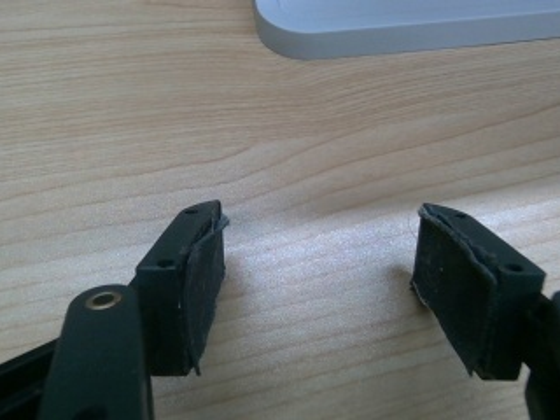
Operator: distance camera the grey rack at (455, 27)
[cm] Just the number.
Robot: 15.3
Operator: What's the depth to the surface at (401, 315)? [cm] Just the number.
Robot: 10.3
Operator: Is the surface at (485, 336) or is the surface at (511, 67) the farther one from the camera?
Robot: surface at (511, 67)
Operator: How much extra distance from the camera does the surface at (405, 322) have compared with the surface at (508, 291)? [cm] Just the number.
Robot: 3.8
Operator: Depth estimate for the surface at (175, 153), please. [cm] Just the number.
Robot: 13.2
